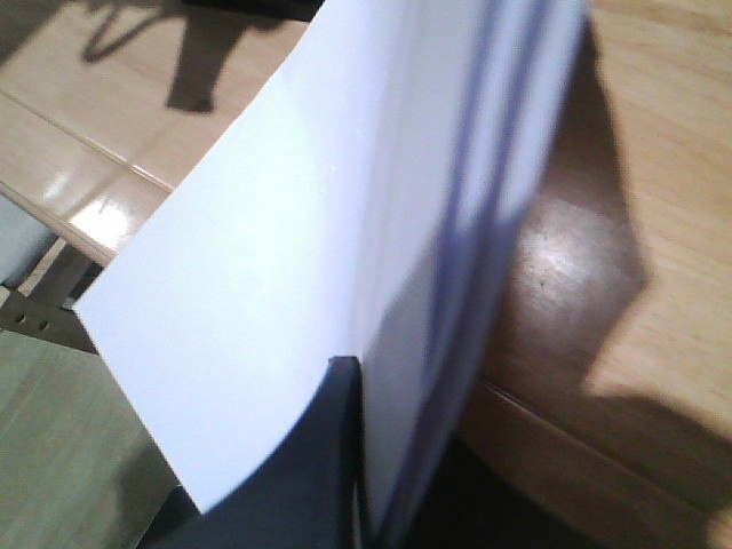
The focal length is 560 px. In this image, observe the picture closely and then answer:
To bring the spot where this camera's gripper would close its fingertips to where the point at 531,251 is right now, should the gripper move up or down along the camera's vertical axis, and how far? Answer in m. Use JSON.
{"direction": "up", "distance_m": 0.033}

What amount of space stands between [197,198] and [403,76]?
0.104 meters

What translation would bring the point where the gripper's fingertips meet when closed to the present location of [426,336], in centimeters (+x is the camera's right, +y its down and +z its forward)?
(1.6, -0.9, 3.2)

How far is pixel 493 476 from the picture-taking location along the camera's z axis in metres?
0.073

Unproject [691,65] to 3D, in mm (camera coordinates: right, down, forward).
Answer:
(129, -77, 226)

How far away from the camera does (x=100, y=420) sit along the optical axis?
1231 mm

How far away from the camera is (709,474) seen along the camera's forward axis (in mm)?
177

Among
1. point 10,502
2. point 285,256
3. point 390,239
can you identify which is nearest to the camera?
point 390,239

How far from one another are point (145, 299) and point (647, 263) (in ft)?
0.646

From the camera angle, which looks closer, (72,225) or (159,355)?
(159,355)

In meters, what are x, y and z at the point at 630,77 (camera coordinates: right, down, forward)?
(0.107, -0.074, 0.230)

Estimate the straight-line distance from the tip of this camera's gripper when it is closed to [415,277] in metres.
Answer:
0.056

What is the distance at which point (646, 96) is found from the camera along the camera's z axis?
0.739 feet

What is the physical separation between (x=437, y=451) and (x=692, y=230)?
0.168 m

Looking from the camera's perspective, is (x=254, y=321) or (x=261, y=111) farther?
(x=261, y=111)

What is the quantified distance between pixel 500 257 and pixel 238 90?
0.149m

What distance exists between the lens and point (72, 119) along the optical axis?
29.9 centimetres

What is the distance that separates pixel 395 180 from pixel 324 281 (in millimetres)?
47

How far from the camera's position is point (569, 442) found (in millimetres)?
190

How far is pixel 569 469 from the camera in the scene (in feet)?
0.612

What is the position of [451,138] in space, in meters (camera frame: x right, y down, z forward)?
(0.028, -0.040, 0.187)

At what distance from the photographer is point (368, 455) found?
0.114 meters

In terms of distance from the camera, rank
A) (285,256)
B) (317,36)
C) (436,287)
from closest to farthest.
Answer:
(436,287)
(285,256)
(317,36)

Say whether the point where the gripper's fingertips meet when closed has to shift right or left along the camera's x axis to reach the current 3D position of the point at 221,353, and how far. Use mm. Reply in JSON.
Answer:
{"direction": "left", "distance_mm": 56}

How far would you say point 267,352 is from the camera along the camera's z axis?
0.705 feet

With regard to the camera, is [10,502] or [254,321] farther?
[10,502]
